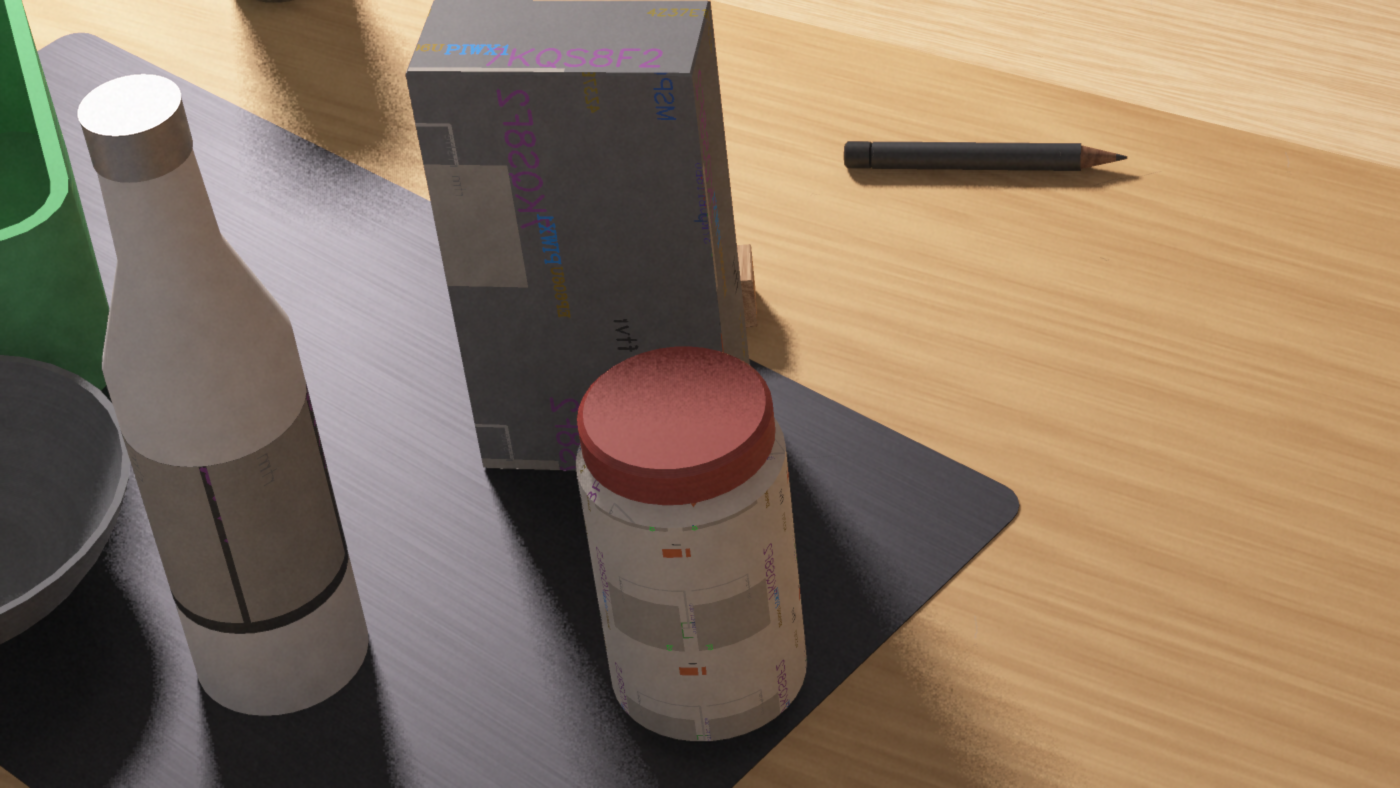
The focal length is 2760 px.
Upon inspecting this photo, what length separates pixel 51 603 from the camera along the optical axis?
0.939 metres

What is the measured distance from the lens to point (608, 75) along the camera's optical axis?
2.910 ft

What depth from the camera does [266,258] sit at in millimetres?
1122

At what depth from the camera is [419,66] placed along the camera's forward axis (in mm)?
900

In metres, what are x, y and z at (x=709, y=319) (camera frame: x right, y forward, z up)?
(0.003, 0.950, 0.026)

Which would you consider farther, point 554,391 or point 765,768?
point 554,391

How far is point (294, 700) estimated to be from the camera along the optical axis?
0.929m

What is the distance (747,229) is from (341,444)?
0.191m

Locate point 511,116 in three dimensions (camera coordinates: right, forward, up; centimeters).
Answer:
(-6.2, 90.4, 9.1)

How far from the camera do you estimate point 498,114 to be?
904mm

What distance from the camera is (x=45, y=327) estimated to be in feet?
3.400

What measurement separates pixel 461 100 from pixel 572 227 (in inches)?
2.38

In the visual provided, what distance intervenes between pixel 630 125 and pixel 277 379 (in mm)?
143

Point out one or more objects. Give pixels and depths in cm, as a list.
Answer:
- box (573, 201): 92.4 cm
- bottle (218, 423): 84.6 cm

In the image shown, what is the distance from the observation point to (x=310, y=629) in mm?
914

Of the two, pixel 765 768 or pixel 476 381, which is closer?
pixel 765 768

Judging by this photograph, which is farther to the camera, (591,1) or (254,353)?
(591,1)

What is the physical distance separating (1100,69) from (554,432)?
128.4cm
